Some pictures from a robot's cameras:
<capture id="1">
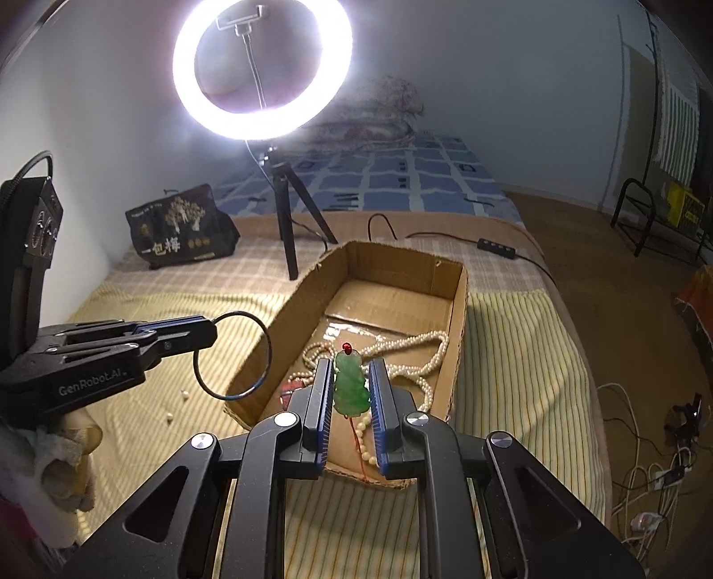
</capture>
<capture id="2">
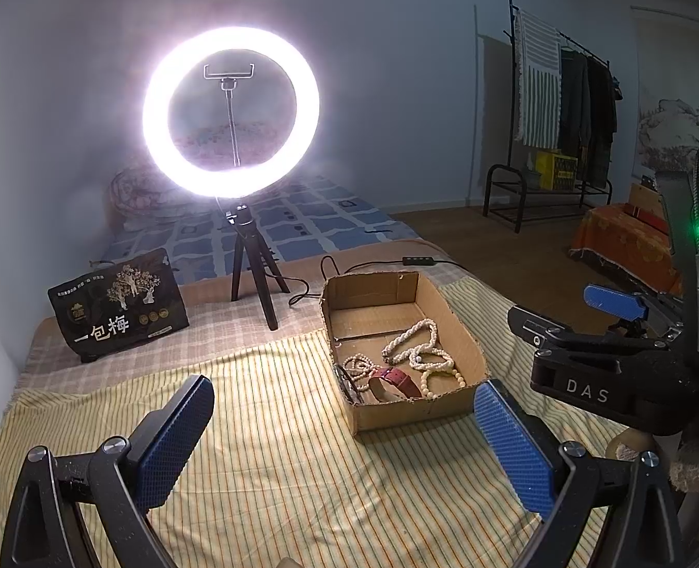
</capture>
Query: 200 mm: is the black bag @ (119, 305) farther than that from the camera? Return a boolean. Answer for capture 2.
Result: True
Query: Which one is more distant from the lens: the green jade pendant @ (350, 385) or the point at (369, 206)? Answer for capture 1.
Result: The point at (369, 206)
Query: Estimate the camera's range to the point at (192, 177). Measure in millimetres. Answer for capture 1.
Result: 785 mm
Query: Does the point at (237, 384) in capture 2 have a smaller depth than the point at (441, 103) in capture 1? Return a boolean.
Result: True
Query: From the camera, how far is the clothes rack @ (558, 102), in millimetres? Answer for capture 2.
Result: 1554 mm
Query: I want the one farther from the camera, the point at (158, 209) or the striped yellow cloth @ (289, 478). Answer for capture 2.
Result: The point at (158, 209)
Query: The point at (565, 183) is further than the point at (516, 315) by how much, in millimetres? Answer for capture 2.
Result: 1659 mm
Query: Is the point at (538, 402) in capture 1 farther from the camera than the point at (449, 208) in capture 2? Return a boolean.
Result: False
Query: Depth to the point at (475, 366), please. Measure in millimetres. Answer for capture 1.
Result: 268 mm
